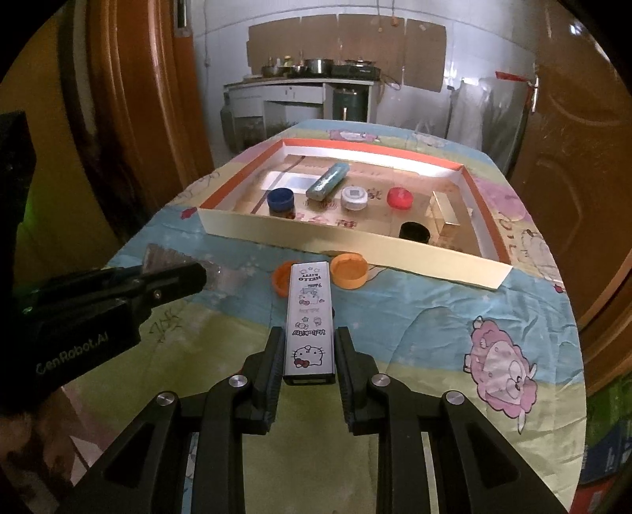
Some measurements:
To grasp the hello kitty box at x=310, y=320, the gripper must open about 2.5 cm.
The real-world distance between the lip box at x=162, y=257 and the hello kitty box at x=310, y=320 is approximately 10.2 cm.
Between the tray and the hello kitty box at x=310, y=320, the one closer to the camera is the hello kitty box.
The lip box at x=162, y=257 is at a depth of 13.7 cm.
